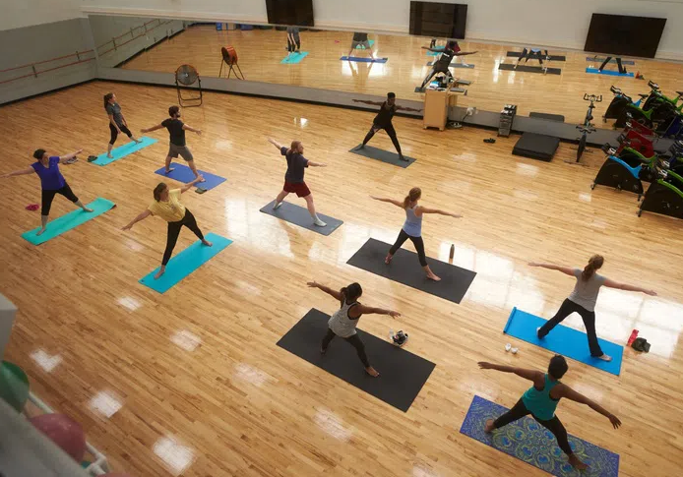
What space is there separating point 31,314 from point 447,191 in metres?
6.18

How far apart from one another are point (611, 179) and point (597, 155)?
1.38 meters

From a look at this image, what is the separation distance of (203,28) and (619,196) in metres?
10.8

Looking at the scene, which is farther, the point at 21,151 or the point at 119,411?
the point at 21,151

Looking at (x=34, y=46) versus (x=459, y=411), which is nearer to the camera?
(x=459, y=411)

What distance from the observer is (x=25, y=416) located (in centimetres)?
75

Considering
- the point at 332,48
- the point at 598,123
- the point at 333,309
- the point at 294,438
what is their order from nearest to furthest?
the point at 294,438, the point at 333,309, the point at 598,123, the point at 332,48

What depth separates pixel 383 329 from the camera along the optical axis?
533 centimetres

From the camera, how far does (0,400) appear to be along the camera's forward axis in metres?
0.70

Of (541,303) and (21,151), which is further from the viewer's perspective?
(21,151)

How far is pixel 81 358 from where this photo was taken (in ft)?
16.3

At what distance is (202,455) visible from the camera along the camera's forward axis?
158 inches

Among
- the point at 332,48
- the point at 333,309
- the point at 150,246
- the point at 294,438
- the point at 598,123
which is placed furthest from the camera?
the point at 332,48

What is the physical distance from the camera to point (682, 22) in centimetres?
742

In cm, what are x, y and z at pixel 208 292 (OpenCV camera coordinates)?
(-166, 68, 589)

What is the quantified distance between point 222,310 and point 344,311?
74.8 inches

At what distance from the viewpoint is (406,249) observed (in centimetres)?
666

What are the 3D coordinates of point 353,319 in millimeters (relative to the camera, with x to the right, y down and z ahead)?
(115, 748, 4354)

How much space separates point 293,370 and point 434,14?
7385 mm

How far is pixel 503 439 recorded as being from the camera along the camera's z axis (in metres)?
4.14

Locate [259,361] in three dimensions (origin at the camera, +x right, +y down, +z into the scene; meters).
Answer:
(-0.86, 1.29, 4.93)

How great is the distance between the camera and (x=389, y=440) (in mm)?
4160

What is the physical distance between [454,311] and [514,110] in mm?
5811
